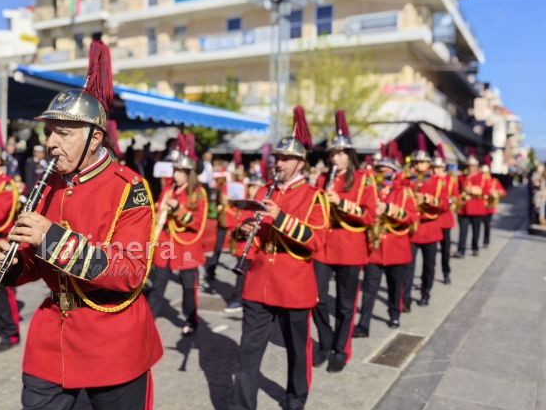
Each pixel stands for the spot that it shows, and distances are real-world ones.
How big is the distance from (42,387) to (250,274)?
6.34ft

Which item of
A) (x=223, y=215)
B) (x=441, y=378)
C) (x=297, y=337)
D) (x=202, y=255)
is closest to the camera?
(x=297, y=337)

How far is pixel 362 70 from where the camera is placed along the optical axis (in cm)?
2653

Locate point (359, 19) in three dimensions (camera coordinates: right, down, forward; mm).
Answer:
(4412, -9464, 28303)

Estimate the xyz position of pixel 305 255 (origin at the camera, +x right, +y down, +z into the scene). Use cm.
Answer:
(25, 39, 433)

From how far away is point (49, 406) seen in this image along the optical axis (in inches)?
104

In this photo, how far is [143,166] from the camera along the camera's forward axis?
1669 centimetres

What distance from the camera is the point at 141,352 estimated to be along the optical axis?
9.02 feet

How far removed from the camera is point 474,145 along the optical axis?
158ft

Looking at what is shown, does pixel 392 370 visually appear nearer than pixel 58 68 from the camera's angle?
Yes

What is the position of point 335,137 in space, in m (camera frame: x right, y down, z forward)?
(0.64, -0.70, 5.77)

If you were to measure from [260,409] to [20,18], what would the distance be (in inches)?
2625

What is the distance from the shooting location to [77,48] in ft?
142

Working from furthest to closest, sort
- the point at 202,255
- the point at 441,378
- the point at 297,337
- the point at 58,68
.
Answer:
the point at 58,68 > the point at 202,255 > the point at 441,378 > the point at 297,337

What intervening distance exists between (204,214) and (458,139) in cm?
3611

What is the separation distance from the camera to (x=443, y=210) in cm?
862

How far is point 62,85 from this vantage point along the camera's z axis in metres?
10.9

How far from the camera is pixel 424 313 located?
25.5 ft

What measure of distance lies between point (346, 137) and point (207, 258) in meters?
5.82

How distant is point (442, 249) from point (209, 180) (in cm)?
725

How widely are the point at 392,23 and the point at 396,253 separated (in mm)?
23229

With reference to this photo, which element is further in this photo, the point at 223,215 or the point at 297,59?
the point at 297,59

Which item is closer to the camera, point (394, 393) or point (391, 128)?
point (394, 393)
